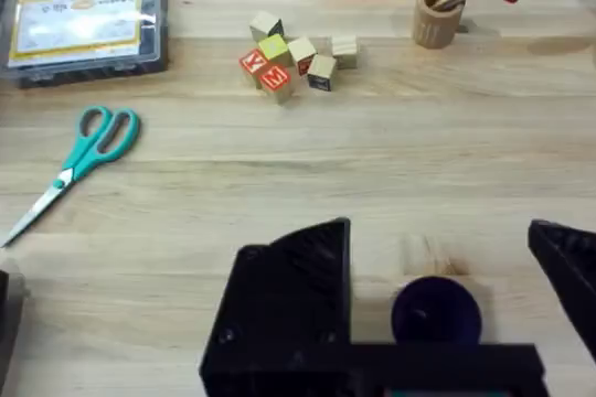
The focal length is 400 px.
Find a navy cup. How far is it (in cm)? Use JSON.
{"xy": [437, 311], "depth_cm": 37.4}
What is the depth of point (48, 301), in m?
0.441
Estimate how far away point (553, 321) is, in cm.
42.7
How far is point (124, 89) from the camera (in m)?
0.524
